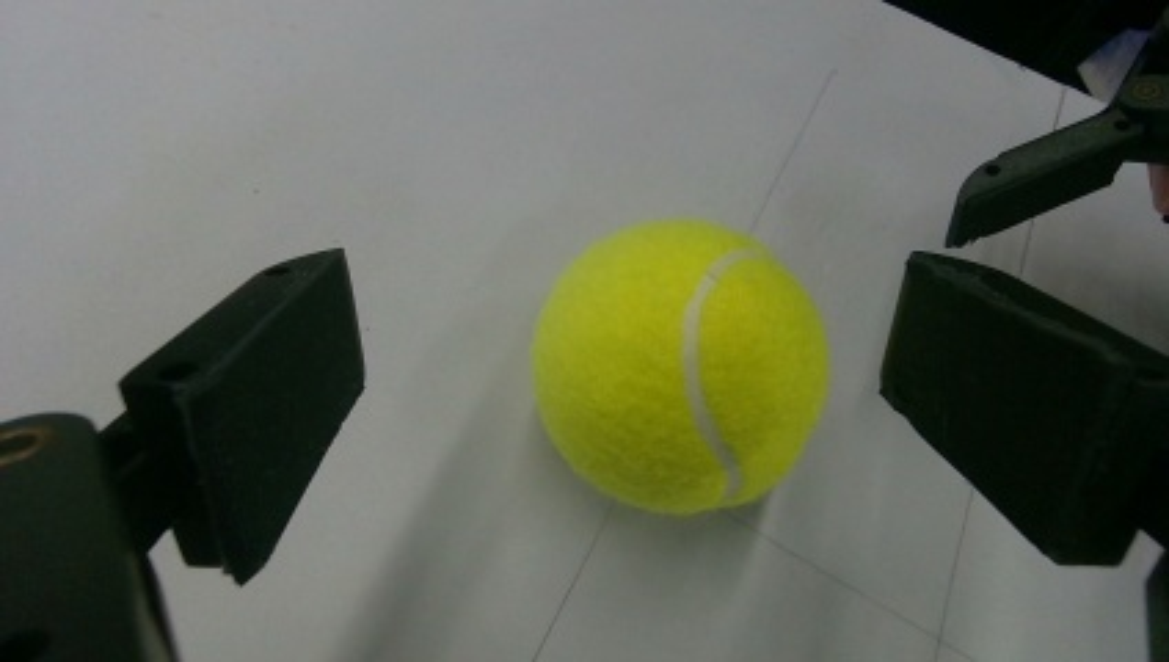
The width of the tennis ball is 60 mm.
The depth of the tennis ball is 109 mm.
